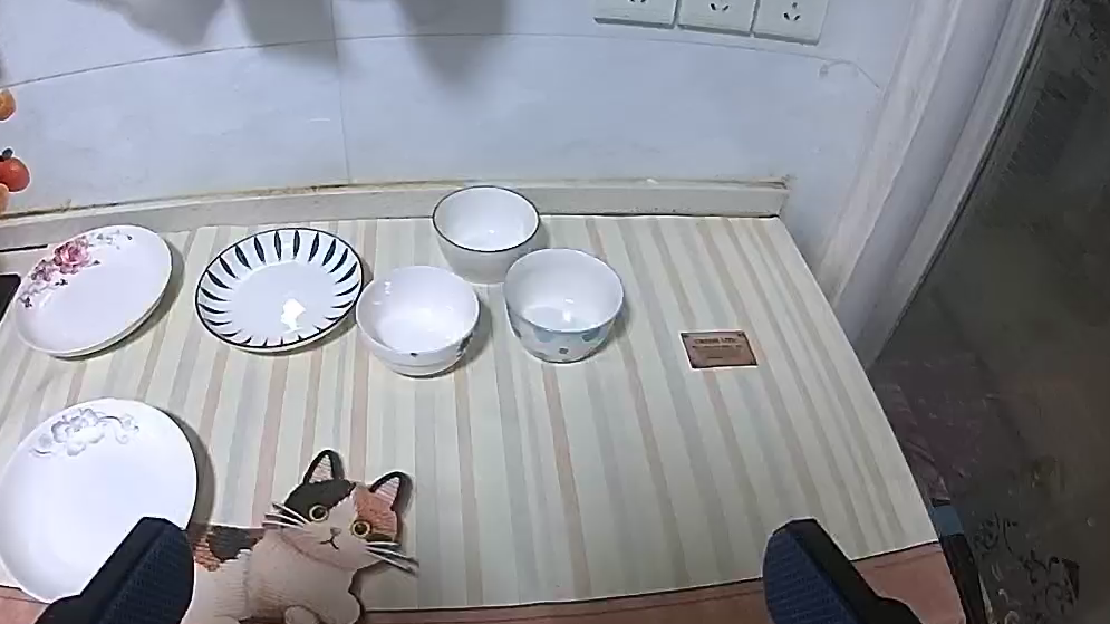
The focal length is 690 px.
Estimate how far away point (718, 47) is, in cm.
68.9
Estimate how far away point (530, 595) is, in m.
0.52
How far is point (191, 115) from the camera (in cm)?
71.3
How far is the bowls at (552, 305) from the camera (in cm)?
71.9
